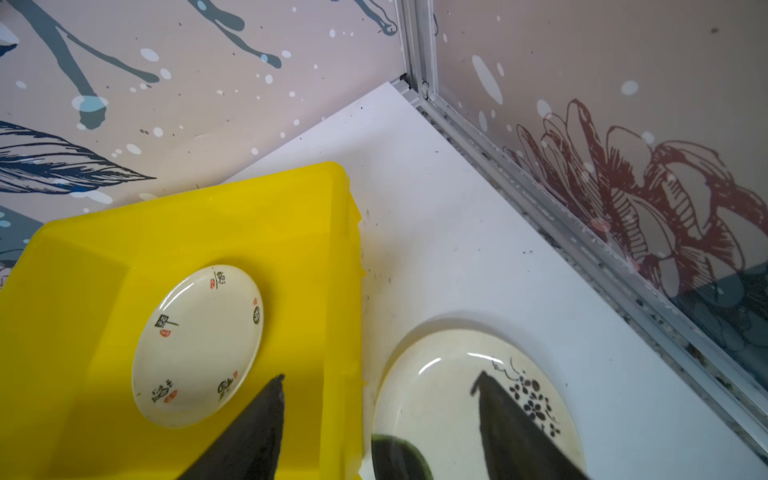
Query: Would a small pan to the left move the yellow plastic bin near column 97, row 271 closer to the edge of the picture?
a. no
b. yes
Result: a
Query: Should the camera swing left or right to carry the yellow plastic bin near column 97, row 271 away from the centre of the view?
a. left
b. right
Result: b
